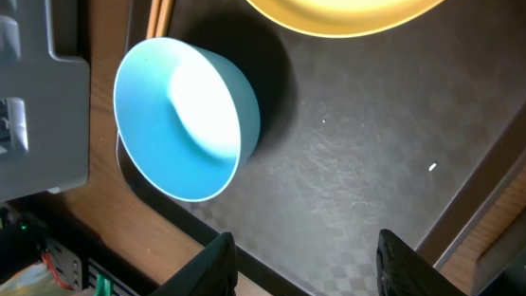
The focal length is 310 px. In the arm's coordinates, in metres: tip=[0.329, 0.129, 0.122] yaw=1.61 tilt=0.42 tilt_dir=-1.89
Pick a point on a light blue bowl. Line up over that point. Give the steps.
Light blue bowl: pixel (186, 108)
Spot straight below the gripper: (375, 145)
Error right in the image: about -0.167 m
Error up in the image: about 0.015 m
Image right, in the arm's axes = (cos(yaw), sin(yaw)) = (cos(1.61), sin(1.61)) = (-0.039, 0.999)
Image up, in the arm's axes = (-sin(yaw), cos(yaw)) = (-0.999, -0.039)
Move = error right * image right + error up * image up = -0.167 * (-0.039, 0.999) + 0.015 * (-0.999, -0.039) = (-0.008, -0.167) m
New position = tip + move = (0.329, 0.129) + (-0.008, -0.167) = (0.321, -0.038) m
Length of the move = sqrt((-0.008)^2 + (-0.167)^2) = 0.167 m
Lined up to begin with (within 0.02 m)? 0.167 >= 0.02, so no
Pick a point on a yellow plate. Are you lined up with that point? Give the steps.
Yellow plate: pixel (323, 5)
Spot straight below the gripper: (375, 145)
Error right in the image: about -0.038 m
Error up in the image: about 0.091 m
Image right, in the arm's axes = (cos(yaw), sin(yaw)) = (cos(1.61), sin(1.61)) = (-0.039, 0.999)
Image up, in the arm's axes = (-sin(yaw), cos(yaw)) = (-0.999, -0.039)
Move = error right * image right + error up * image up = -0.038 * (-0.039, 0.999) + 0.091 * (-0.999, -0.039) = (-0.089, -0.042) m
New position = tip + move = (0.329, 0.129) + (-0.089, -0.042) = (0.240, 0.087) m
Length of the move = sqrt((-0.089)^2 + (-0.042)^2) = 0.098 m
Lined up (within 0.02 m)? 0.098 >= 0.02, so no
